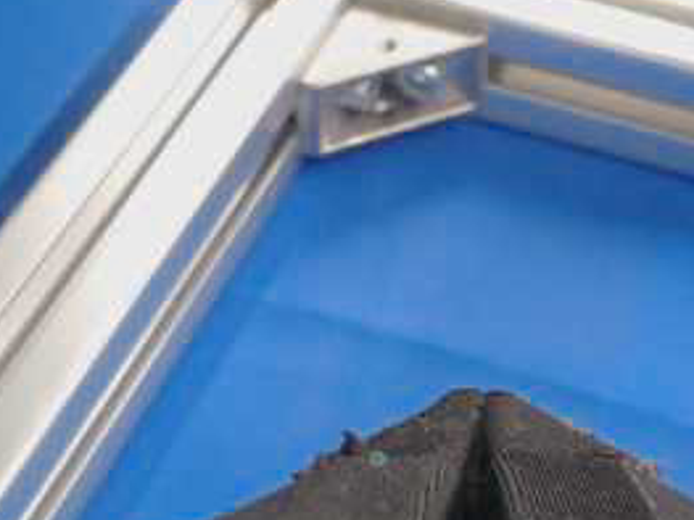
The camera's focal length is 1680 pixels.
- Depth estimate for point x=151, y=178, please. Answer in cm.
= 31.0
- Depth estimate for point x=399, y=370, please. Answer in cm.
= 30.6
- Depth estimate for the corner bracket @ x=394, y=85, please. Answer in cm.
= 34.9
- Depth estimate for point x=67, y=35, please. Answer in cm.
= 38.0
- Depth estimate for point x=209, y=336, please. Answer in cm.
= 31.2
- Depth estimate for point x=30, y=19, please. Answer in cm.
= 38.4
